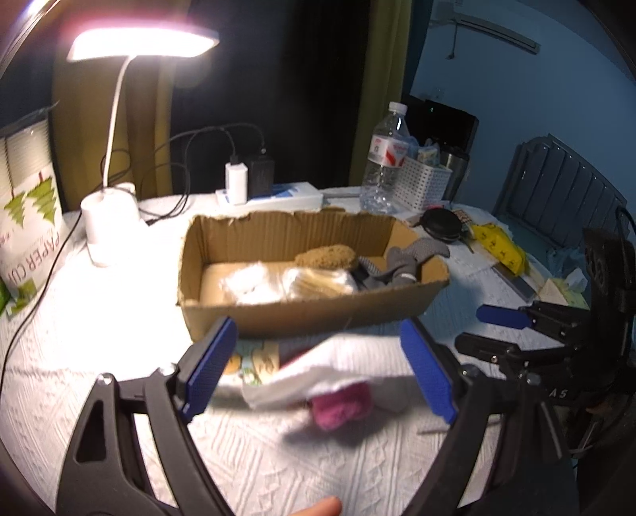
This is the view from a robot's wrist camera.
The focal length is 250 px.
Prompt: From this vantage point, how far off is the spot at (155, 298) in m? Number only.
Response: 0.221

Prompt: Guess how far the spot at (431, 75) is from the lens. In m, please. Number only.
Response: 1.457

Prompt: What's the camera depth reading for the spot at (254, 426) in m? Number only.
Response: 0.148

Prompt: How far back from the lens is the spot at (485, 215) in m? Number only.
Response: 0.496

Prompt: From this vantage point, how far off is the spot at (249, 251) in m? Number only.
Response: 0.282

Prompt: Please determine whether the spot at (431, 119) is closer to the camera than the spot at (441, 359). (Y/N)
Response: N

